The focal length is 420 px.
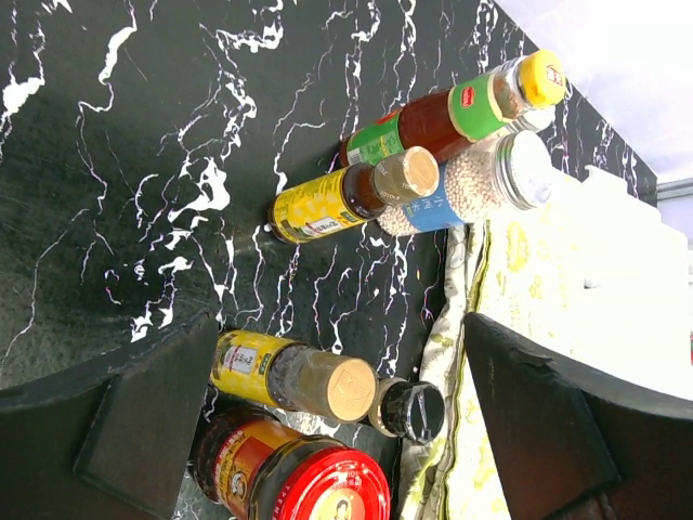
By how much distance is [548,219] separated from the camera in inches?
21.66

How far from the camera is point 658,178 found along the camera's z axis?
0.888 m

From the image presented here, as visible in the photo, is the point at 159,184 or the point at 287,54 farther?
the point at 287,54

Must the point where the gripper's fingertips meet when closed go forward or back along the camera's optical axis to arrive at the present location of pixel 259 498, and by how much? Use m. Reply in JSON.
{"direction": "forward", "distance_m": 0.051}

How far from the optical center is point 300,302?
0.351 m

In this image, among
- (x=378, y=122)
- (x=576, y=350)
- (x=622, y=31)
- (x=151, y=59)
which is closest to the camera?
(x=151, y=59)

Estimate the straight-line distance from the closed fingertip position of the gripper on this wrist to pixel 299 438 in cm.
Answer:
10.8

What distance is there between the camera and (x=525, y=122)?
309 millimetres

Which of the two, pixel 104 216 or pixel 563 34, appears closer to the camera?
pixel 104 216

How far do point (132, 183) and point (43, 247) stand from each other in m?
0.066

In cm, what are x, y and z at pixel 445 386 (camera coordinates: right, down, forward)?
(9.5, 11.9, 41.1)

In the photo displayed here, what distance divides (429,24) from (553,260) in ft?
1.060

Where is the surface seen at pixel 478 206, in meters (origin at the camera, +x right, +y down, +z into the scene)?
(0.100, -0.044, 0.324)

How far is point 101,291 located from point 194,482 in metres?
0.144

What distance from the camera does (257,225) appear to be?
33.4 cm

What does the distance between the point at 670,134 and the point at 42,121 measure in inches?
36.82

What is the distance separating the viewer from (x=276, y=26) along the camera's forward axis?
0.362 meters

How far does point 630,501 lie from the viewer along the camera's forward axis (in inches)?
2.65

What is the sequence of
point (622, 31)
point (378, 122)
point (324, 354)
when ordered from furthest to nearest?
1. point (622, 31)
2. point (378, 122)
3. point (324, 354)

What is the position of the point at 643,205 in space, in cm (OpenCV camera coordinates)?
(45.9, -9.1, 64.8)

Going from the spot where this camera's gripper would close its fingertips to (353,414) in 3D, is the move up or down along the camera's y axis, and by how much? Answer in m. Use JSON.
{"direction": "down", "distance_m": 0.048}

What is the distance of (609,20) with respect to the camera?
0.569 metres

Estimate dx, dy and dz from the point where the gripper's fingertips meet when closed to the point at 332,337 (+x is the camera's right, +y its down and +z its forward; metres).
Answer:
(-0.011, 0.044, 0.218)

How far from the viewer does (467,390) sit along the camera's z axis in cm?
40.8

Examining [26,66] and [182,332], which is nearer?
[182,332]

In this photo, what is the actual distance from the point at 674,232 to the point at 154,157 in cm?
81.1

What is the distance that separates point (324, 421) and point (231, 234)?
6.81 inches
